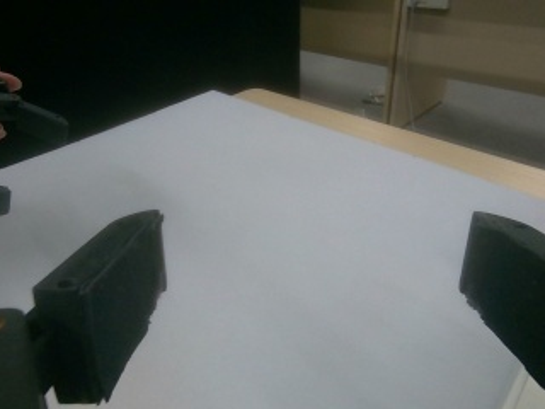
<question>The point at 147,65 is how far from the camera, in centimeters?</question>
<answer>Approx. 105.0 cm</answer>
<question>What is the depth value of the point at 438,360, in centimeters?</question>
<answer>Approx. 23.3 cm</answer>
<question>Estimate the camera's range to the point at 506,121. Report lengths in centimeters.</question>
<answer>Approx. 190.9 cm</answer>
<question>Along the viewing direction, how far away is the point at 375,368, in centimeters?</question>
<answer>Approx. 23.1 cm</answer>
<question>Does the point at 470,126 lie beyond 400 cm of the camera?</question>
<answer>No</answer>
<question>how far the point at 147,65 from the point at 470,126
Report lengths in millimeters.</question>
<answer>Approx. 1612 mm</answer>
